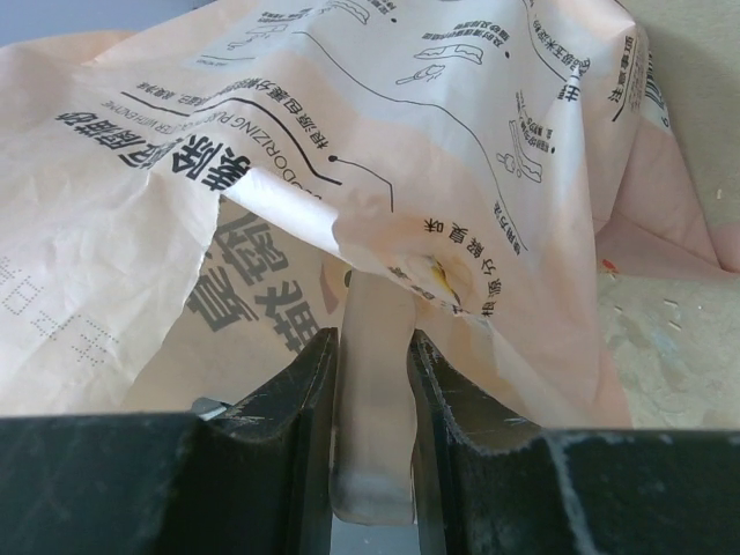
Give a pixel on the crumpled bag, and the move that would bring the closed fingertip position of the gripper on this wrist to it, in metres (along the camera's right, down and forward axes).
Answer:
[405, 150], offset (0.009, -0.056, -0.019)

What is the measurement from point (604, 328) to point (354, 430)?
0.165 m

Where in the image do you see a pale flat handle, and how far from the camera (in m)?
(376, 394), 0.122 m

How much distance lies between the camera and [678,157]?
7.24 inches

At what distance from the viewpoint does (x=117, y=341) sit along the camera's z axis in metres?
0.107

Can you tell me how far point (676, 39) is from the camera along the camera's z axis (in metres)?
0.176

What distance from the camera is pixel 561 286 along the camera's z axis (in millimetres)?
151

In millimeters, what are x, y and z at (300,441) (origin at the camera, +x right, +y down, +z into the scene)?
(-13, 25, 73)

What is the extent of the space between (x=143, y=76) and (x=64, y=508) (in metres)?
0.165

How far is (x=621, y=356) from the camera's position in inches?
8.87

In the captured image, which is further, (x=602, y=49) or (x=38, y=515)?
(x=602, y=49)

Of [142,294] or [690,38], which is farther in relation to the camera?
[690,38]

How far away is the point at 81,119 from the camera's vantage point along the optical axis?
14.2 centimetres

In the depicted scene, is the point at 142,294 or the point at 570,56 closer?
the point at 142,294

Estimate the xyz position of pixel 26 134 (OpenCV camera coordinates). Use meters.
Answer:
(-0.107, -0.045, 0.136)

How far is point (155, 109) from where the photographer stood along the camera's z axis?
0.145 m

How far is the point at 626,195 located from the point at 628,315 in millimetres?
58

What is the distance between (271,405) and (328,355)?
32 mm

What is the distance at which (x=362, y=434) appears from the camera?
0.383ft
